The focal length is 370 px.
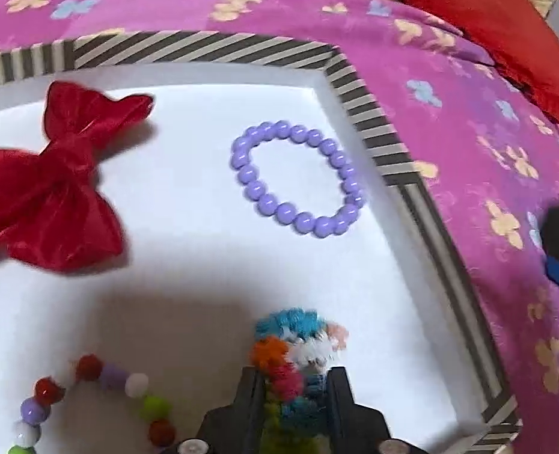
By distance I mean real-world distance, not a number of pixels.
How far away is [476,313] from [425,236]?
0.043 metres

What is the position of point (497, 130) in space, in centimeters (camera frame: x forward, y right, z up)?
(31.4, 21.3, 10.4)

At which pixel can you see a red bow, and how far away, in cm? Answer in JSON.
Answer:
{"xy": [40, 187], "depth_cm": 11.6}

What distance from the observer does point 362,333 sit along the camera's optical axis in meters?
0.152

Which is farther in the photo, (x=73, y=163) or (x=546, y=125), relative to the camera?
(x=546, y=125)

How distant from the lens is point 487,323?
0.132 metres

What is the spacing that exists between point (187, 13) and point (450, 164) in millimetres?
223

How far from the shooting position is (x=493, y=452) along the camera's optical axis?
0.341 feet

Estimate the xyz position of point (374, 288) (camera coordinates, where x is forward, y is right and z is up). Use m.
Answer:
(0.166, 0.044, -0.028)

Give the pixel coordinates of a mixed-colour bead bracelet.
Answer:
[82, 421]

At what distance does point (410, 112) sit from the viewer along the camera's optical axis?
10.24 inches

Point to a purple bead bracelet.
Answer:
[299, 178]

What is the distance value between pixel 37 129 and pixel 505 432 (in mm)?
254

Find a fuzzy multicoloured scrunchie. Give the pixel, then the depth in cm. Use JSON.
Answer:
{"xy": [296, 361], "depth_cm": 12.3}

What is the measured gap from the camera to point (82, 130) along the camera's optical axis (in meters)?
0.137

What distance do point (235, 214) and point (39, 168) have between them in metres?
0.086

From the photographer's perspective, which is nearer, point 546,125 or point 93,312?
point 93,312

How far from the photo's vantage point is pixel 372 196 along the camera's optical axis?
7.46 inches

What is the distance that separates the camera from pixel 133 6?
233 mm

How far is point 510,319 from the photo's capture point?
7.48 inches
